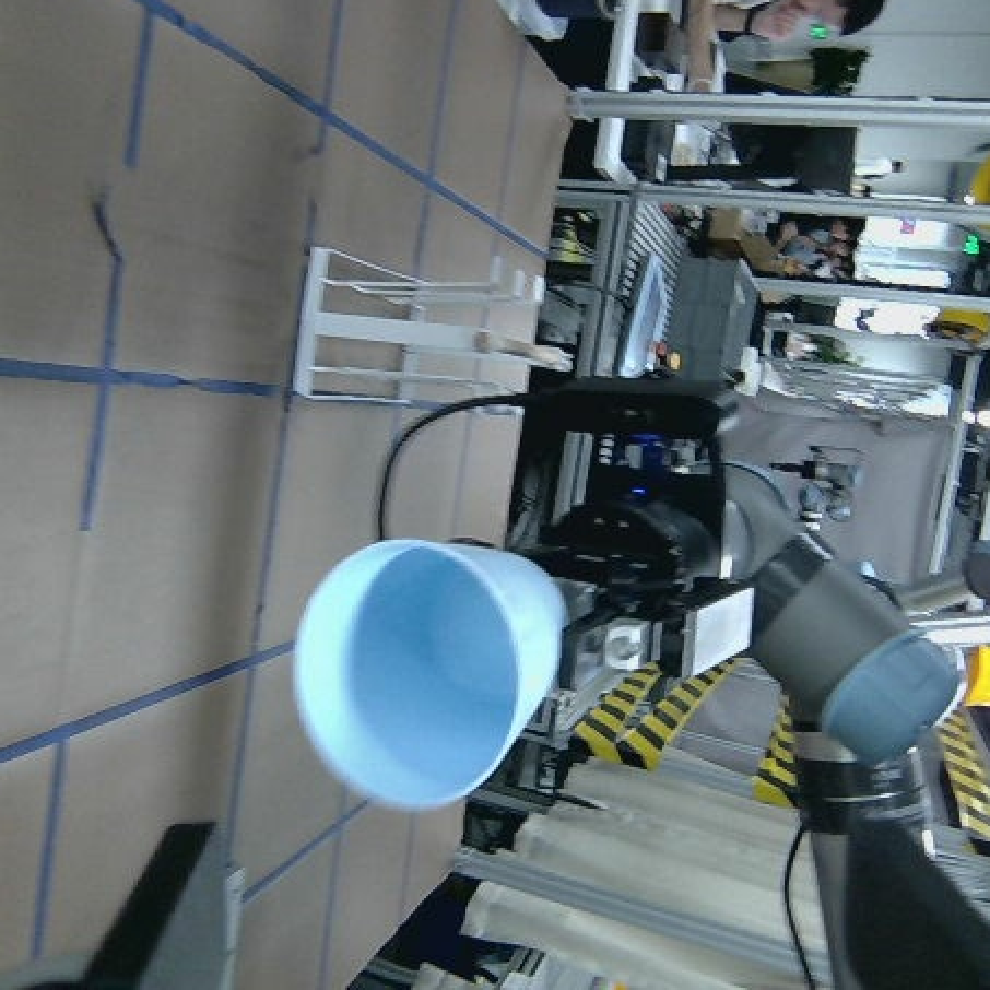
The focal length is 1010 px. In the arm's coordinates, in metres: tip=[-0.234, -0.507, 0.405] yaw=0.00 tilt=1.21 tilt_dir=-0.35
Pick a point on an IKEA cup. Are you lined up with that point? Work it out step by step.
IKEA cup: at (427, 650)
Going straight down, the gripper lands: left of the picture
Gap right in the picture ≈ 0.154 m
Gap up in the picture ≈ -0.088 m
Picture right, in the arm's axes = (cos(yaw), sin(yaw)) = (cos(0.00), sin(0.00)) = (1.000, 0.000)
Picture up, in the arm's axes = (-sin(yaw), cos(yaw)) = (0.000, 1.000)
Move = gap right × picture right + gap up × picture up = 0.154 × (1.000, 0.000) + (-0.088) × (0.000, 1.000) = (0.154, -0.088) m
New position = tip + move = (-0.234, -0.507) + (0.154, -0.088) = (-0.080, -0.595) m
Distance to move = √(0.154² + (-0.088)²) = 0.177 m
Lined up (within 0.02 m)? 0.177 ≥ 0.02, so no
